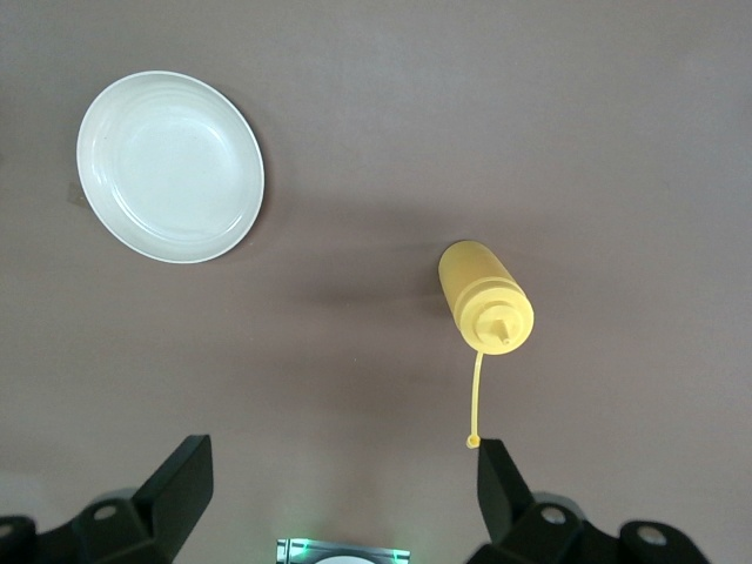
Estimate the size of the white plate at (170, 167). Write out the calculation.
Real size ~ 20.0 cm
Edge pixels: (98, 96), (241, 238)
Apparent size = sqrt((241 - 98)**2 + (238 - 96)**2) = 202 px
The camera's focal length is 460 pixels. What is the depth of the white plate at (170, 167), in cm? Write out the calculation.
Distance from the camera = focal length * real size / apparent size = 460 * 20.0 / 202 = 45.5 cm
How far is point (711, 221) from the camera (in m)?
0.511
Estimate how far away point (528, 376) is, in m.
0.577
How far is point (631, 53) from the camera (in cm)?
45.7
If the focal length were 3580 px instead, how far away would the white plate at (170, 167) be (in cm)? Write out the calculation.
Distance from the camera = focal length * real size / apparent size = 3580 * 20.0 / 202 = 354.5 cm
